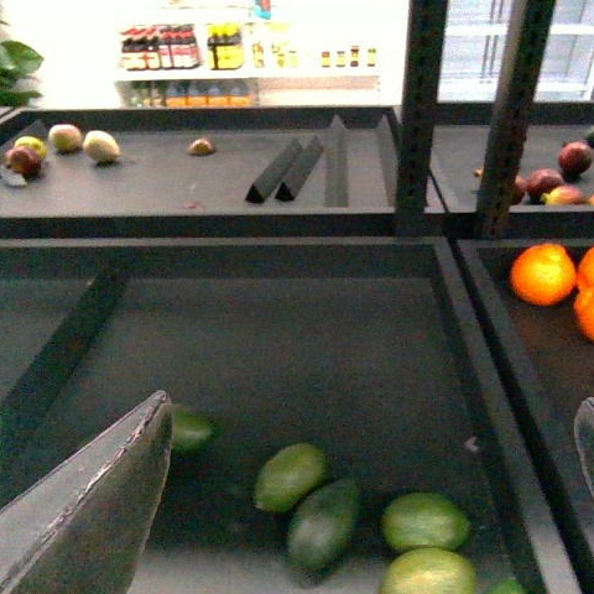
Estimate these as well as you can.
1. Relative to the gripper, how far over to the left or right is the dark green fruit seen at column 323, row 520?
left: 1.8cm
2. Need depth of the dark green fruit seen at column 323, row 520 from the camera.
45.6cm
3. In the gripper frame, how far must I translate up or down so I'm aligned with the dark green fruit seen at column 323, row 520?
down: 33.4cm
